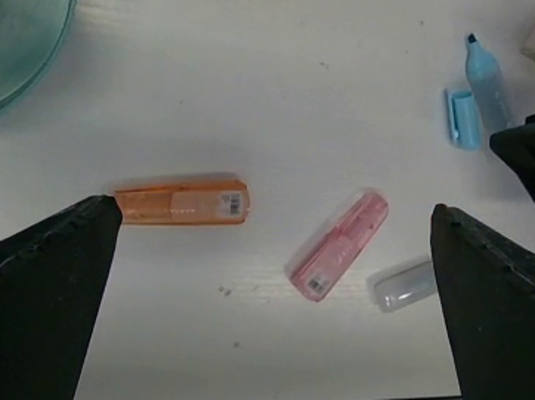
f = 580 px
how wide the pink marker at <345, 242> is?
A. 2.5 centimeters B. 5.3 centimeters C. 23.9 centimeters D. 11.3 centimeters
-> A. 2.5 centimeters
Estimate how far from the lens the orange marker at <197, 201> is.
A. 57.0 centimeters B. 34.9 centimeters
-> B. 34.9 centimeters
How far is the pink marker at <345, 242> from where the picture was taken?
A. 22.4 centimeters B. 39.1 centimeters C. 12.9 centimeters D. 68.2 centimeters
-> B. 39.1 centimeters
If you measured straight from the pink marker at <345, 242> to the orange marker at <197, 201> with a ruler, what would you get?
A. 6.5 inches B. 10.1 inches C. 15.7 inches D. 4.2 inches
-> D. 4.2 inches
